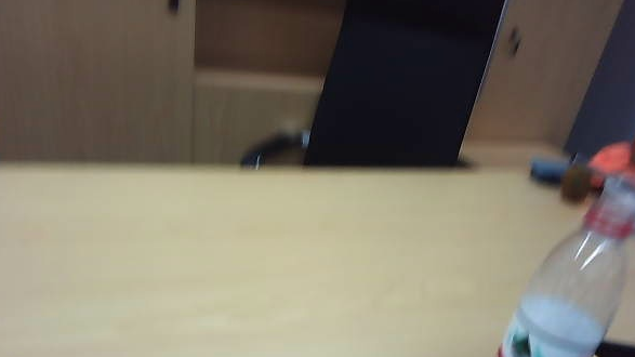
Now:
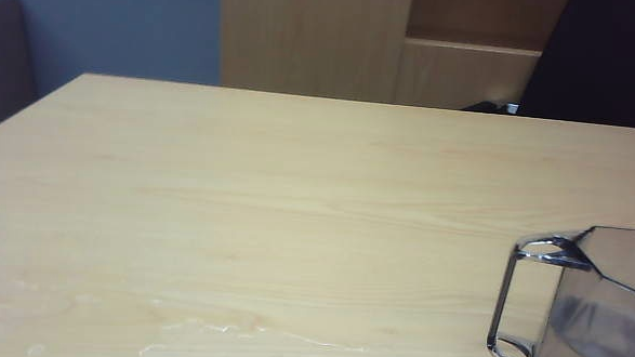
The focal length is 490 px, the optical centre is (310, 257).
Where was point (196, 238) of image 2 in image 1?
out of view
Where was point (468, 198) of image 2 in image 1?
[260, 288]
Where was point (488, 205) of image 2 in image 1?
[277, 293]
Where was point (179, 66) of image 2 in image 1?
out of view
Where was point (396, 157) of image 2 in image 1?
[190, 244]
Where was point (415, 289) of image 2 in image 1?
out of view
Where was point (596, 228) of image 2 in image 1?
out of view
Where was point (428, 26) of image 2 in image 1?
[219, 57]
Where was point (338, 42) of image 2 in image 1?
[125, 83]
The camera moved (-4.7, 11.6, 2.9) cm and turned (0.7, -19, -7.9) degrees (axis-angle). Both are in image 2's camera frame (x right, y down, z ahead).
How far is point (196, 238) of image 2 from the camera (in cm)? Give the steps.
Same point in image 1: out of view, so can't triangulate
Estimated depth ≈ 42.9 cm
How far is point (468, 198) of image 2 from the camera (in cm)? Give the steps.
Same point in image 1: (260, 288)
Lens distortion: small
Without the rotation = (260, 288) rotated by (-0.7, 19, 7.9) degrees = (420, 299)
Disparity in y = 299 − 198 = 101 px
Pixels from centre = 299 − 257 = 42 px
Depth = (focal length × move down − pixels from centre × move ahead) / disparity = (490 × 11.6 − 42 × 2.9) / 101 = (5684 − 121.8) / 101 = 5562.2 / 101 = 55.1 cm
